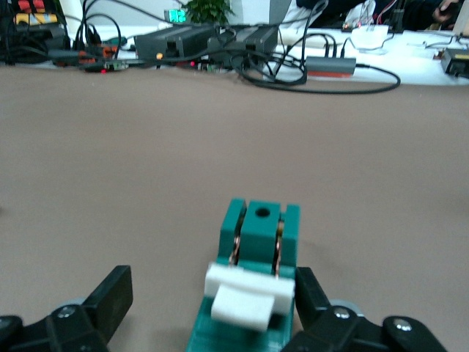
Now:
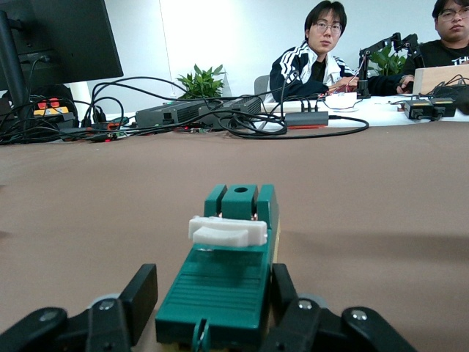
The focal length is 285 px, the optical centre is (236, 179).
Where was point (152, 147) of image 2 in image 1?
[155, 87]
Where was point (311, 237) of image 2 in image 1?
[331, 251]
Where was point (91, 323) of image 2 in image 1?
on the gripper
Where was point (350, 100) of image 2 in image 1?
[380, 36]
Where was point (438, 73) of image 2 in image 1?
out of view
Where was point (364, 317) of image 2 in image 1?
on the gripper
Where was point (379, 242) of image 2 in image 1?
[406, 269]
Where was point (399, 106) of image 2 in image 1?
[435, 52]
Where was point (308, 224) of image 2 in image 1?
[329, 231]
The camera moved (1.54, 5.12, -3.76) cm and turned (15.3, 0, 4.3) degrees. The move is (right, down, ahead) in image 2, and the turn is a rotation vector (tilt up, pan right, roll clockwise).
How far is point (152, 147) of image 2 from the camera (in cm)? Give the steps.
Same point in image 1: (155, 87)
Lens distortion: small
Corrected for the turn = (155, 87) rotated by (-15.3, 0, -4.3) degrees = (155, 172)
Disparity in y = 172 - 147 = 25 px
Pixels from centre = 172 - 179 = -7 px
Depth = (focal length * move down - pixels from centre * move ahead) / disparity = (285 * 5.12 - (-7) * (-3.76)) / 25 = (1459.2 - 26.32) / 25 = 1432.88 / 25 = 57.3 cm
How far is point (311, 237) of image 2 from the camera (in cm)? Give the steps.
Same point in image 1: (331, 251)
Lens distortion: small
Corrected for the turn = (331, 251) rotated by (-15.3, 0, -4.3) degrees = (350, 331)
Disparity in y = 331 - 237 = 94 px
Pixels from centre = 331 - 179 = 152 px
Depth = (focal length * move down - pixels from centre * move ahead) / disparity = (285 * 5.12 - 152 * (-3.76)) / 94 = (1459.2 - (-571.52)) / 94 = 2030.72 / 94 = 21.6 cm
